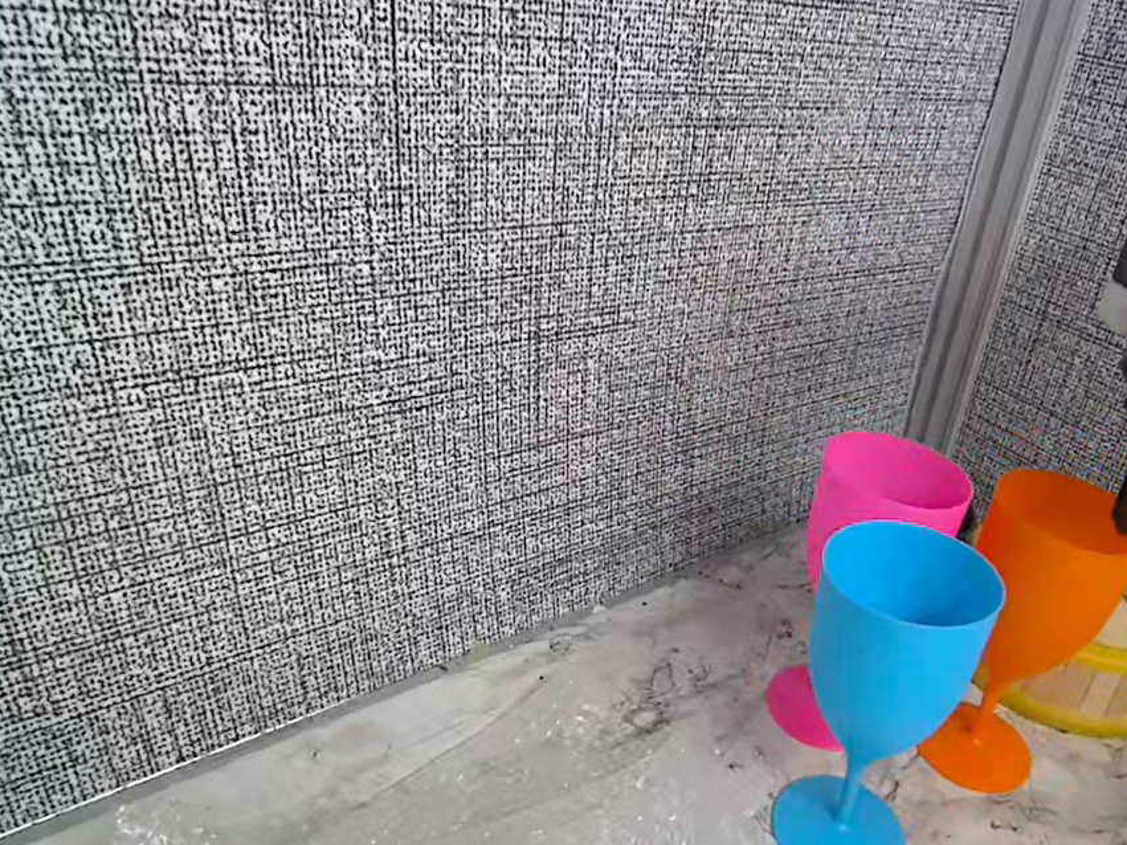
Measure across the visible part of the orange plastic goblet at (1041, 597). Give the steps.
Real span ≈ 18.1 cm
Endpoints: (965, 788), (1087, 483)
Span in the image = √((1087 − 965)² + (788 − 483)²) = 328 px
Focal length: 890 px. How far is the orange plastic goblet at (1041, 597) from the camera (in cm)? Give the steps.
Distance from the camera = focal length × real span / span in the image = 890 × 18.1 / 328 = 49.1 cm
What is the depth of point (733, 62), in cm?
53.0
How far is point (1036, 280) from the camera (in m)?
0.734
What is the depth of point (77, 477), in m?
0.410
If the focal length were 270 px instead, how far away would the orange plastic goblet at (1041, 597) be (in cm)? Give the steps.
Distance from the camera = focal length × real span / span in the image = 270 × 18.1 / 328 = 14.9 cm
